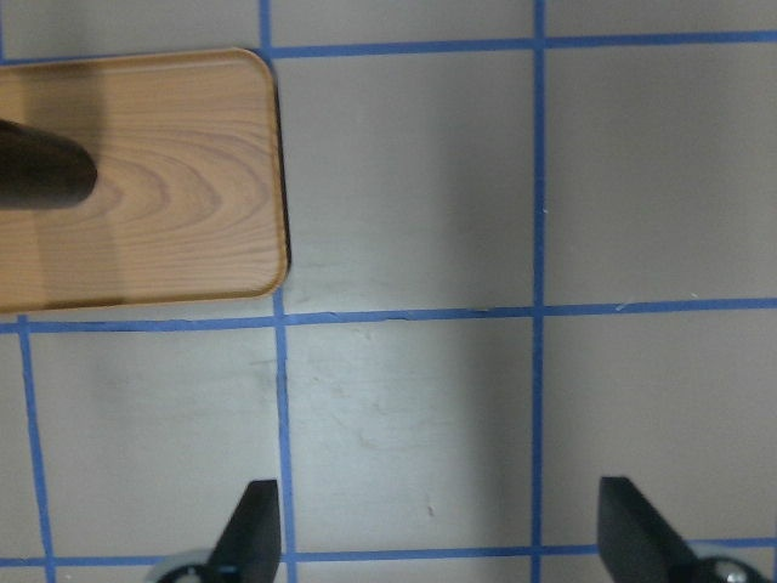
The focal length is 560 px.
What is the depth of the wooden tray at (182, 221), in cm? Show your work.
Physical size ≈ 21.8 cm
Edge pixels: (130, 57), (145, 301)
Apparent size = √((145 - 130)² + (301 - 57)²) = 244 px
Depth = focal length × physical size / apparent size = 560 × 21.8 / 244 = 50.0 cm
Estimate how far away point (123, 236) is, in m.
0.515
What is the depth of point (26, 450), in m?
0.543
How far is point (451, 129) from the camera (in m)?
0.503
